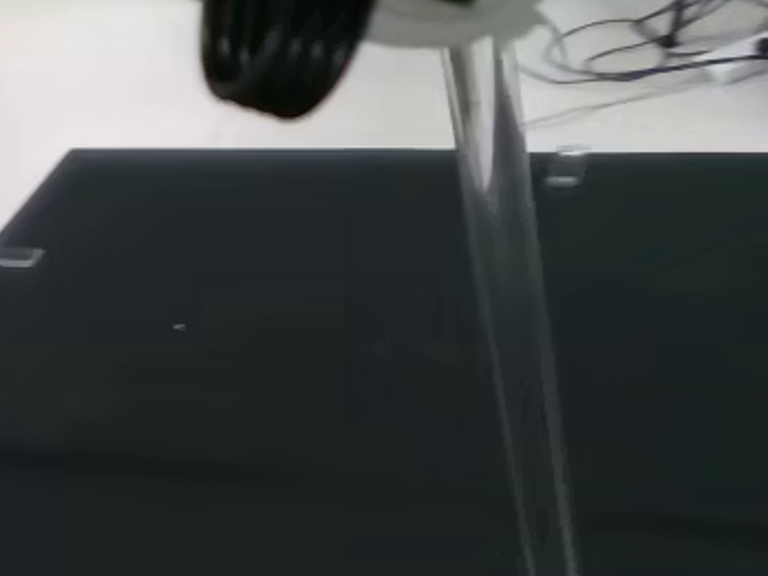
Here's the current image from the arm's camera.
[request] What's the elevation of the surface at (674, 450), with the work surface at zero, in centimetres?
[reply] 0.0 cm
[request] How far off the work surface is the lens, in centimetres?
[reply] 40.4 cm
